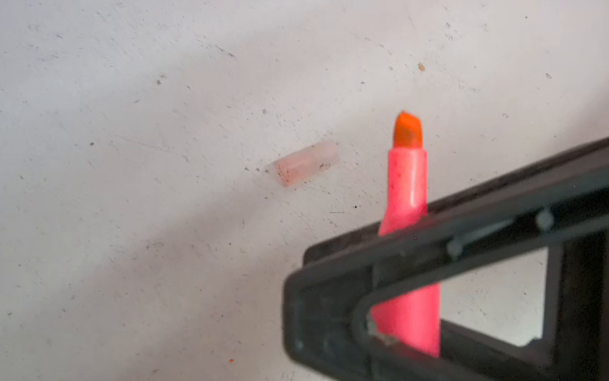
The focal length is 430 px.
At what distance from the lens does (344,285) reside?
0.275 ft

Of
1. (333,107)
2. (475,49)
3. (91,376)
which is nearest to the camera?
(91,376)

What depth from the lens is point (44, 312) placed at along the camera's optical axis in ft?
0.712

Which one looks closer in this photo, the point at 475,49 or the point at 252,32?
the point at 252,32

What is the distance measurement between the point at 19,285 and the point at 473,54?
33.3cm

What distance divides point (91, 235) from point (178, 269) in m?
0.044

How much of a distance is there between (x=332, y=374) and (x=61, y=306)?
0.177 m

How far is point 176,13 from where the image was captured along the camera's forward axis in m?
0.323

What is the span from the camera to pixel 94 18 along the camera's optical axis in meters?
0.311

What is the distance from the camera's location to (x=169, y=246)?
0.781 ft

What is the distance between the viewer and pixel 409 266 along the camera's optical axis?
7.9 centimetres

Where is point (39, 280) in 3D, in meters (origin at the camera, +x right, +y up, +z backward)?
(-0.116, -0.040, -0.224)

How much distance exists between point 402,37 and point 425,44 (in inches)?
0.80

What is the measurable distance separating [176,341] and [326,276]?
0.153m

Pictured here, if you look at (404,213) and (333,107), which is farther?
(333,107)

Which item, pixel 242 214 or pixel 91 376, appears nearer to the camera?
pixel 91 376

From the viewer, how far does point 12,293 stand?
220 millimetres

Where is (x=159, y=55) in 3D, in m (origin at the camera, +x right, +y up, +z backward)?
(-0.086, 0.078, -0.303)

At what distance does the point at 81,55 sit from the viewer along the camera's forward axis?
0.967ft

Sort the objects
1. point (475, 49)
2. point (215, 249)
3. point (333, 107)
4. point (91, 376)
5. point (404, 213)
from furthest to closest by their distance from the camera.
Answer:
point (475, 49), point (333, 107), point (215, 249), point (91, 376), point (404, 213)

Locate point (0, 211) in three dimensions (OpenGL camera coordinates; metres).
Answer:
(-0.139, -0.011, -0.240)

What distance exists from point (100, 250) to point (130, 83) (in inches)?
4.03

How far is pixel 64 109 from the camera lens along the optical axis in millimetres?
274
